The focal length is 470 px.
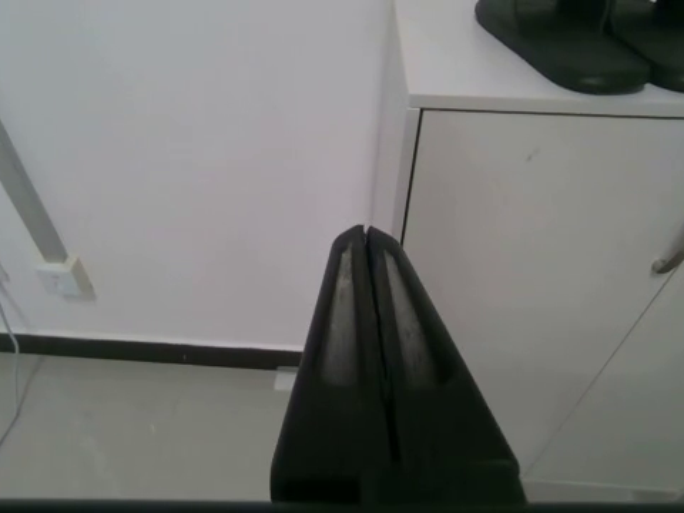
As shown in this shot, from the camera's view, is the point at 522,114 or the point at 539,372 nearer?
the point at 522,114

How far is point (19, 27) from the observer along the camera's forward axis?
607 millimetres

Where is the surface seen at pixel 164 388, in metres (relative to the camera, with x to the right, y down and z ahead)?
(-0.404, 0.299, 1.026)

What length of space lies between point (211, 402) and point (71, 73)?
0.696 metres

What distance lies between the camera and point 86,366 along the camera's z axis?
1.053 meters

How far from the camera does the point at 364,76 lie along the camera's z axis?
63.6cm

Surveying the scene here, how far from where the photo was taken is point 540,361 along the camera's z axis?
0.564 metres

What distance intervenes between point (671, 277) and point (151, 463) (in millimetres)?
942

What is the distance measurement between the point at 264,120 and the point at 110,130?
0.241 meters

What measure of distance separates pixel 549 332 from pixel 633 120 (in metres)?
0.254

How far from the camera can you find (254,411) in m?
1.002

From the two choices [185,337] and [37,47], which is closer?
[37,47]

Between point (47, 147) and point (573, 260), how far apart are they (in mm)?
765

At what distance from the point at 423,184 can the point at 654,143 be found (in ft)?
0.589

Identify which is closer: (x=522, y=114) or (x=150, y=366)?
(x=522, y=114)

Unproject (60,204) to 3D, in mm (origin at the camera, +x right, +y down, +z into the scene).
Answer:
(-496, -91, 793)

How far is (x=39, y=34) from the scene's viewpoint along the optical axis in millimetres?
612

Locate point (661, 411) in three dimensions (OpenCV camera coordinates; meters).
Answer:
(0.442, 0.215, 0.649)

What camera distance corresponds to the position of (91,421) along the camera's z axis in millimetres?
974

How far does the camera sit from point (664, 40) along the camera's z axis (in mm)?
368

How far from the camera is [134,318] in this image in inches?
38.90

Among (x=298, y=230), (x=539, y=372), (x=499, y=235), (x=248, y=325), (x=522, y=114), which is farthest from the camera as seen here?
(x=248, y=325)

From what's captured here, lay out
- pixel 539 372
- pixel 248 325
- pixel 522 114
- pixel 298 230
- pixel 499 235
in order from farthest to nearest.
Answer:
pixel 248 325
pixel 298 230
pixel 539 372
pixel 499 235
pixel 522 114
